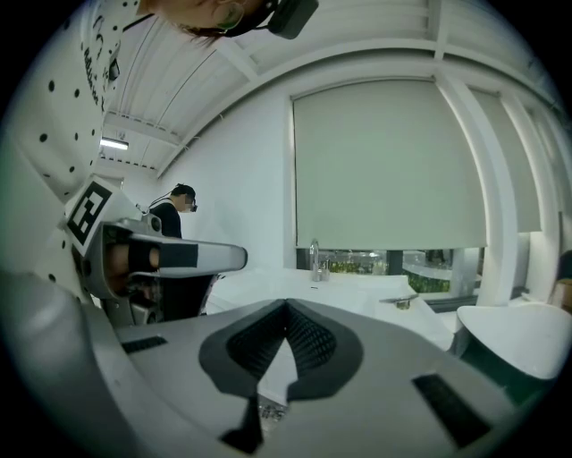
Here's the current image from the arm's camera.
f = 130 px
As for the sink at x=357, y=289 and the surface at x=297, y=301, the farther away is the sink at x=357, y=289.
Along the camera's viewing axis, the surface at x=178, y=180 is 188cm out.
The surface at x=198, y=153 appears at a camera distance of 157cm.
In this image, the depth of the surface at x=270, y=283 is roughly 78cm.
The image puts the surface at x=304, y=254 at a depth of 113cm.
